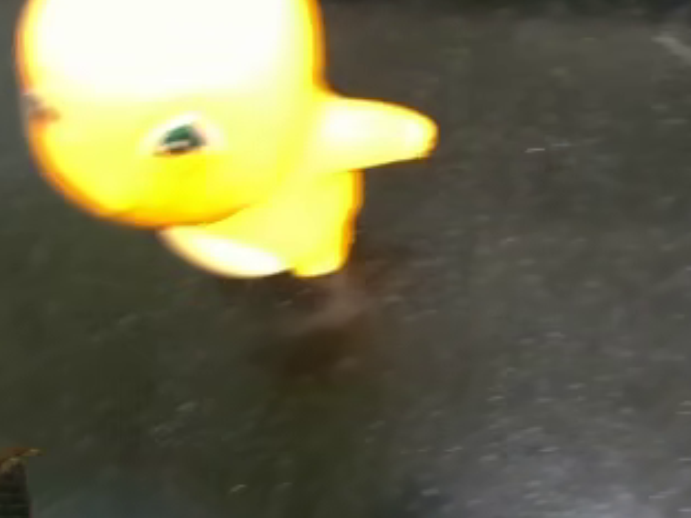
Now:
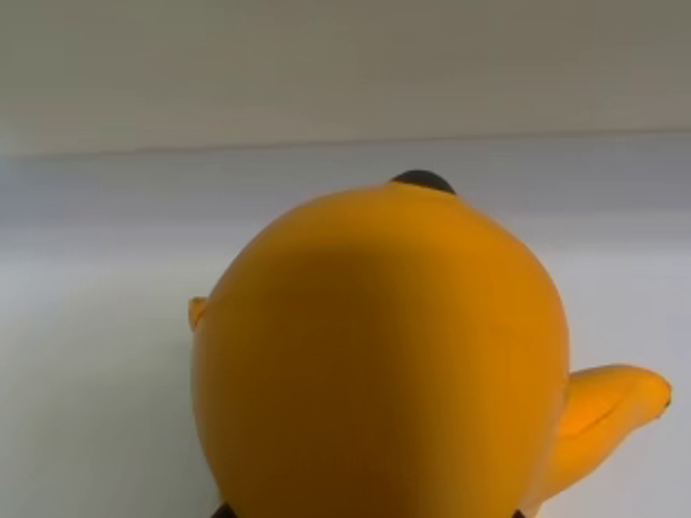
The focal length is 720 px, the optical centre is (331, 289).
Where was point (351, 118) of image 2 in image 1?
out of view
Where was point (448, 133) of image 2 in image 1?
out of view
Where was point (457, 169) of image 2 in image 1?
out of view
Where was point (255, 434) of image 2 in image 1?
moved
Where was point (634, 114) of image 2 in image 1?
out of view
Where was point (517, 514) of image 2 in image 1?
on the gripper
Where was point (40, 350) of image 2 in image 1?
out of view
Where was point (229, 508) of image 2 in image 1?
on the gripper
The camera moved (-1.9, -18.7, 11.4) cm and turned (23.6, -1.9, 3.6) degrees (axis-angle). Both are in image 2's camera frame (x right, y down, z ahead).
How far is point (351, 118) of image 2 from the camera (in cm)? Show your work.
Same point in image 1: out of view, so can't triangulate
Depth ≈ 29.5 cm
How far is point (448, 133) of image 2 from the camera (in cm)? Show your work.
Same point in image 1: out of view, so can't triangulate
Depth ≈ 29.5 cm
